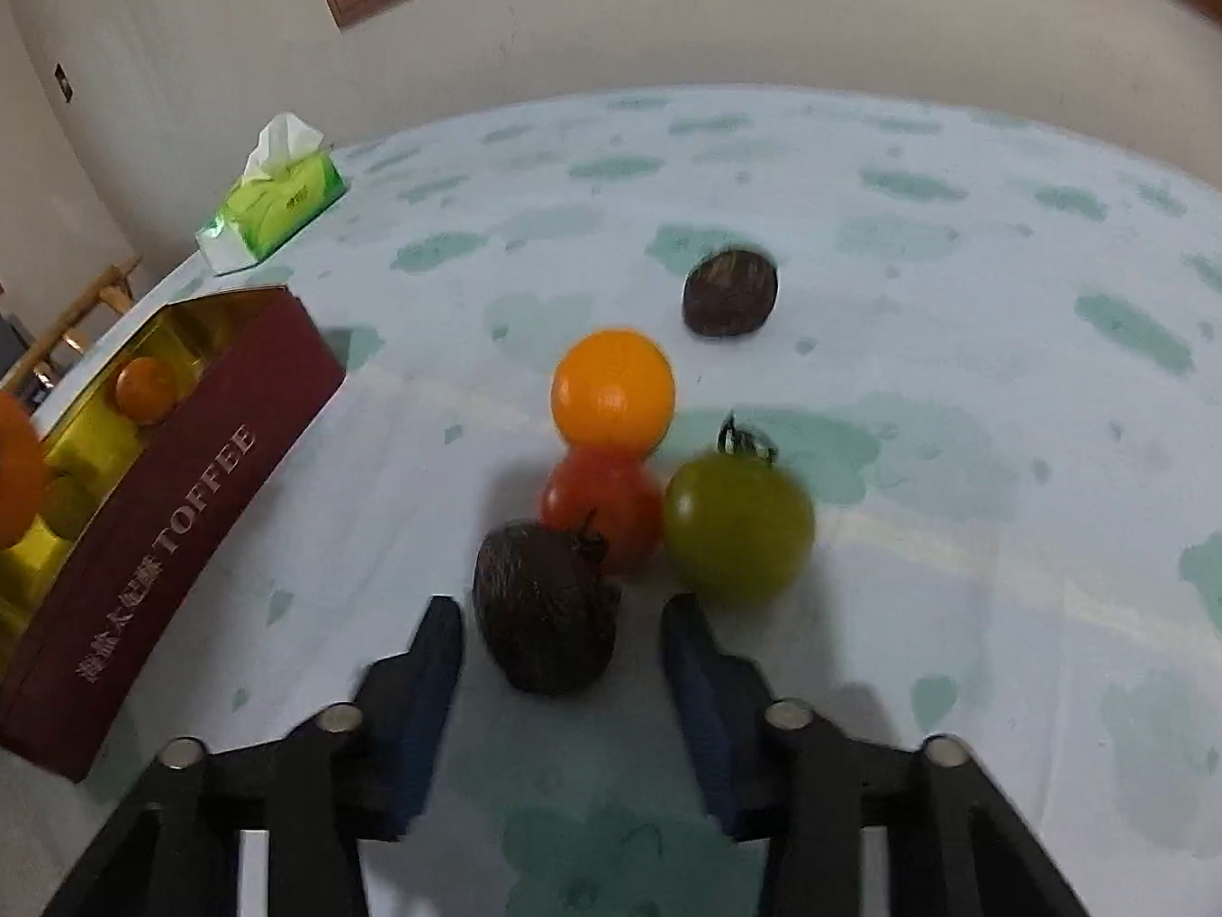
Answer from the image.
Q1. Drawing a vertical divider line midway between the dark wrinkled fruit at 545,607 and the green tomato at 735,513, which side of it is the dark wrinkled fruit at 545,607 on, left or right?
A1. left

Q2. Which horizontal direction in the camera image points from the green tomato at 735,513 toward the dark wrinkled fruit at 545,607: right or left?
A2. left

